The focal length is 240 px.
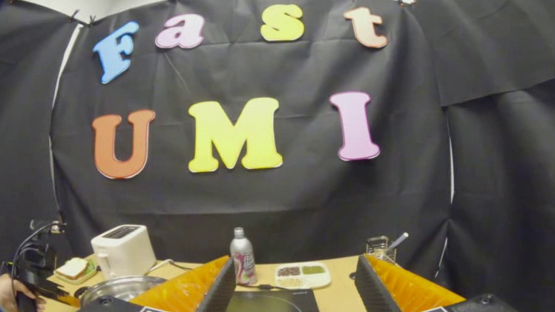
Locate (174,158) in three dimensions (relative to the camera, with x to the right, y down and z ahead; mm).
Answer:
(-408, 6, 887)

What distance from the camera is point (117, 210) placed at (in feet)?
2.75

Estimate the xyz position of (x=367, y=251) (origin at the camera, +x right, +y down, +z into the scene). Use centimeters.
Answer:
(28.3, 34.3, 66.2)

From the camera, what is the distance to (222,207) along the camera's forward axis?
0.89 m

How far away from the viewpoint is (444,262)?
828 millimetres

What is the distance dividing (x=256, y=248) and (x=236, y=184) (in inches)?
11.82

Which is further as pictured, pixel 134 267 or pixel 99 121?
pixel 99 121

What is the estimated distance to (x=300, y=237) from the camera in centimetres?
87.9

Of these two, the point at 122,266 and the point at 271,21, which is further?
the point at 271,21

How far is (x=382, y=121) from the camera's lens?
89.8 centimetres

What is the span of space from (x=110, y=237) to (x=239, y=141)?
0.62m

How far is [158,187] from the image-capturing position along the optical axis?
87.0cm

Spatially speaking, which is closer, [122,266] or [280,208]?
[122,266]

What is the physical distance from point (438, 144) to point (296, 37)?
83.5 centimetres

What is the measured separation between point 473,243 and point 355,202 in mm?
577

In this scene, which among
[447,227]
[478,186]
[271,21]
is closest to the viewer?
[478,186]

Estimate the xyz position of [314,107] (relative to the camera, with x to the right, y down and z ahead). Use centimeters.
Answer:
(14.7, -21.9, 92.7)

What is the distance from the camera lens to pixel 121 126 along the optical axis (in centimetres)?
86.6

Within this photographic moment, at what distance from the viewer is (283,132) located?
0.92 metres

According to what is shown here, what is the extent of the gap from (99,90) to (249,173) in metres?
0.88

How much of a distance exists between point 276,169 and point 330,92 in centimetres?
41.8

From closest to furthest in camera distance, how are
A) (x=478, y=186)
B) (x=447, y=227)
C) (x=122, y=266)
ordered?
(x=122, y=266), (x=478, y=186), (x=447, y=227)

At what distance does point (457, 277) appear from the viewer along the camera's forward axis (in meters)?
0.71
